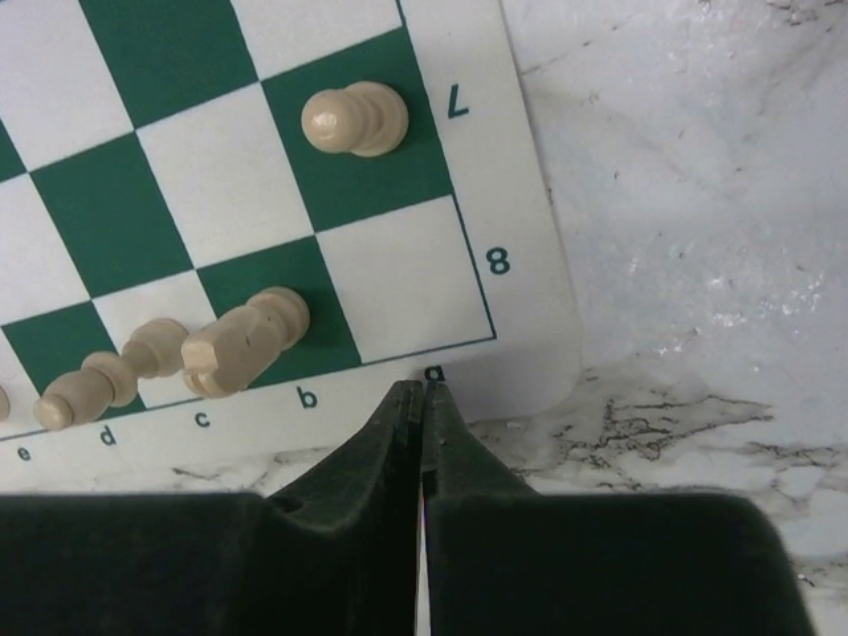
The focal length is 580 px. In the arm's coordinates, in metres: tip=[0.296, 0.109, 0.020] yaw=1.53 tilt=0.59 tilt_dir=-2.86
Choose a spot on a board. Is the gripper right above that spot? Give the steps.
Board: pixel (111, 191)
Spot straight below the gripper: (427, 387)
Gap right in the picture ~ -0.083 m
Gap up in the picture ~ 0.051 m
Picture right, in the arm's axes = (cos(yaw), sin(yaw)) = (cos(1.53), sin(1.53)) = (0.041, 0.999)
Picture up, in the arm's axes = (-sin(yaw), cos(yaw)) = (-0.999, 0.041)
Move = gap right * picture right + gap up * picture up = -0.083 * (0.041, 0.999) + 0.051 * (-0.999, 0.041) = (-0.054, -0.081) m
New position = tip + move = (0.296, 0.109) + (-0.054, -0.081) = (0.242, 0.028) m
Length of the move = sqrt((-0.054)**2 + (-0.081)**2) = 0.097 m
Lined up (within 0.02 m)? 0.097 >= 0.02, so no
